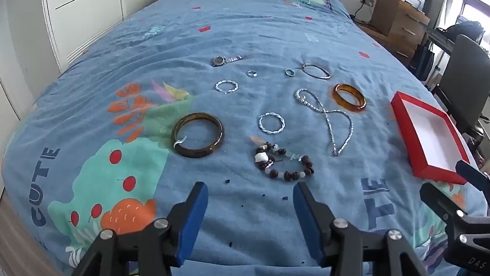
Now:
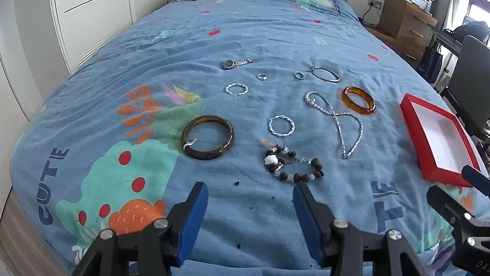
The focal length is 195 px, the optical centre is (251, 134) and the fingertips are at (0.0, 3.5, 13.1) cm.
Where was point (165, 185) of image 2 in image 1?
[156, 184]
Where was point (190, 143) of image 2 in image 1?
[180, 141]
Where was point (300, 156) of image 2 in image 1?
[290, 153]
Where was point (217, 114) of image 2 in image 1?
[207, 112]
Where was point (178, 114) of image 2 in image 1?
[168, 111]
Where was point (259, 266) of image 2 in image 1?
[251, 264]
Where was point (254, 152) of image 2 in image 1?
[244, 149]
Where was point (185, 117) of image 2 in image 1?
[175, 115]
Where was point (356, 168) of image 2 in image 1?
[346, 165]
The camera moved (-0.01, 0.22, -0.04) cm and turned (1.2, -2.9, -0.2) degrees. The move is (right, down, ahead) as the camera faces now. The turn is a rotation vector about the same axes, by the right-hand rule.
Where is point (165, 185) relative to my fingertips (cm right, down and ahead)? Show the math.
In image 1: (156, 184)
Lens distortion: too large to triangulate
Depth by eye ≈ 21.8 cm
Right of the camera ≈ -10.5 cm
Down from the camera ≈ 6.3 cm
From the fingertips = (right, down, depth) − fingertips = (-10.5, 6.3, 21.8) − (0.0, 3.5, 13.1) = (-10.5, 2.8, 8.7) cm
Between the fingers? no
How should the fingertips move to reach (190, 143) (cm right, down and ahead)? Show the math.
In image 1: (180, 141)
Lens distortion: small
Without the rotation = (180, 141) rotated by (-1.2, 2.9, 0.2) degrees = (191, 145)
Disparity in y = 145 − 143 = 2 px, too small to triangulate
Depth by eye ≈ 25.9 cm
Right of the camera ≈ -8.4 cm
Down from the camera ≈ 1.2 cm
From the fingertips = (right, down, depth) − fingertips = (-8.4, 1.2, 25.9) − (0.0, 3.5, 13.1) = (-8.4, -2.3, 12.8) cm
Between the fingers? no
